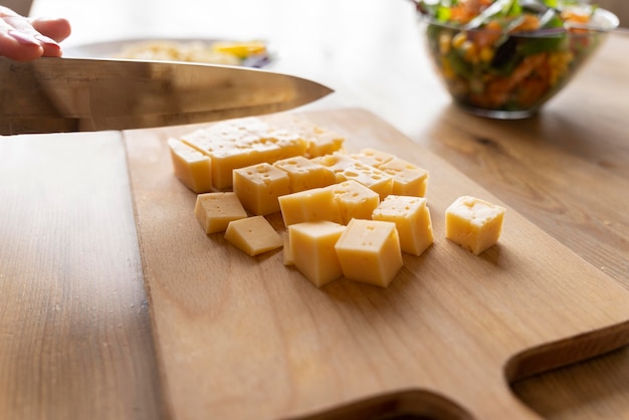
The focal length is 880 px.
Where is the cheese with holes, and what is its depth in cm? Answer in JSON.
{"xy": [370, 251], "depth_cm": 31.1}
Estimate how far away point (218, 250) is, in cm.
33.7
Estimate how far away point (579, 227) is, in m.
0.375
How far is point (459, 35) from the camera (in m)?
0.460
